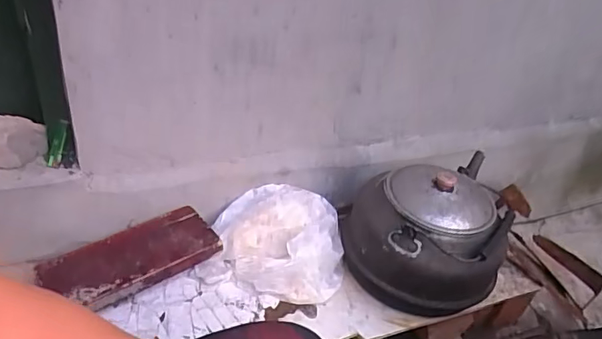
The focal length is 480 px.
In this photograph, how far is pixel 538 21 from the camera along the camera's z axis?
997mm

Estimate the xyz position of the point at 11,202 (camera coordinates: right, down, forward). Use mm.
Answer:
(-463, 53, 731)

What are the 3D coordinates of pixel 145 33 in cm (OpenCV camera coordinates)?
(-22.4, -19.5, 67.8)

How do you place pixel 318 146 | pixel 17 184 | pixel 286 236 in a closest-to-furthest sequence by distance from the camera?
pixel 17 184 → pixel 286 236 → pixel 318 146

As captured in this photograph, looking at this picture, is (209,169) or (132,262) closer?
(132,262)

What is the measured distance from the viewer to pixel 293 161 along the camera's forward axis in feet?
3.044

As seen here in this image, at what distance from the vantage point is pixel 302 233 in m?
0.830

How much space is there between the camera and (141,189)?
32.21 inches

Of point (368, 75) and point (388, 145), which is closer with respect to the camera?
point (368, 75)

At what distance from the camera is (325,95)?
898mm

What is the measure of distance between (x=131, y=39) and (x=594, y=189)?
4.357 ft

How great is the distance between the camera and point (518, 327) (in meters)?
1.055

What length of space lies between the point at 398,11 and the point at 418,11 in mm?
45

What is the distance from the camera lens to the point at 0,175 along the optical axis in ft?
2.382

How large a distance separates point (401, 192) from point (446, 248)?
11.5cm

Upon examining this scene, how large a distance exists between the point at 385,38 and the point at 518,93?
379 mm

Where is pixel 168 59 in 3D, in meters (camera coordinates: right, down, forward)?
(-0.202, -0.167, 0.719)

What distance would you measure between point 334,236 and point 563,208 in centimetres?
85.1

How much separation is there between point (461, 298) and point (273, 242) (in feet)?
1.057

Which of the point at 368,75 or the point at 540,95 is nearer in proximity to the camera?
the point at 368,75

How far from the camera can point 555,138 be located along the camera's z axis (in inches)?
47.70

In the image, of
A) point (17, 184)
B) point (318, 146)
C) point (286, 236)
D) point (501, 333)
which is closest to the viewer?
point (17, 184)

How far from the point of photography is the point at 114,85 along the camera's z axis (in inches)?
28.24
